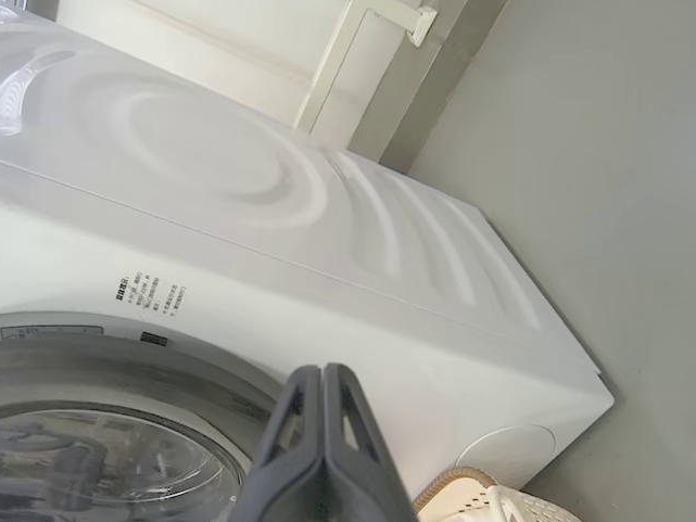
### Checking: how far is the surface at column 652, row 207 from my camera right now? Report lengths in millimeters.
That's 658 mm.

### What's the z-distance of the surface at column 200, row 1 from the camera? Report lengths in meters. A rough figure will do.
Depth: 1.26 m.

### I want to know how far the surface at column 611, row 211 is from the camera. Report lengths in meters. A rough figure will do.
0.71 m from the camera.

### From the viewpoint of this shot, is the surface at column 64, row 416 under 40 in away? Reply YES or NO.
YES

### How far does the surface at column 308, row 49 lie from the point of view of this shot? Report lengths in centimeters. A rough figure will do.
Roughly 134 cm.

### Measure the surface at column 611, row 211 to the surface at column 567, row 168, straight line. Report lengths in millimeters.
Just about 129 mm.

